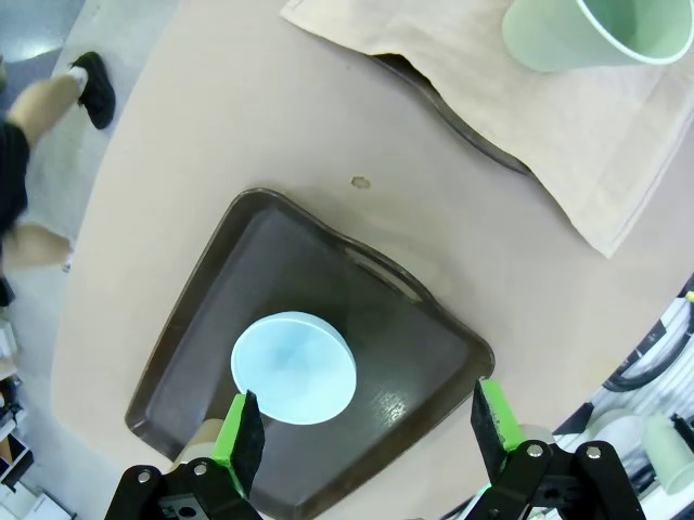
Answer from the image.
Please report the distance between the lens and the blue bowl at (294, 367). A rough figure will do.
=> Roughly 0.34 meters.
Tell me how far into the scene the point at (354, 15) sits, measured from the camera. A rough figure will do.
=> Roughly 0.26 meters.
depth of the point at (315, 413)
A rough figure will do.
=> Roughly 0.35 meters.
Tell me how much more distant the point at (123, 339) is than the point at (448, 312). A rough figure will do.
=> Roughly 0.08 meters.
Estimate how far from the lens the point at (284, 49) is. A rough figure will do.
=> Roughly 0.30 meters.
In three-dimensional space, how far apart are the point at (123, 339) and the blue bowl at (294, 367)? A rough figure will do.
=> Roughly 0.24 meters.
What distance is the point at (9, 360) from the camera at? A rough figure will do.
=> Roughly 1.57 meters.
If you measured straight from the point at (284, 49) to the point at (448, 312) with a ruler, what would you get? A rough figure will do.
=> Roughly 0.27 meters.
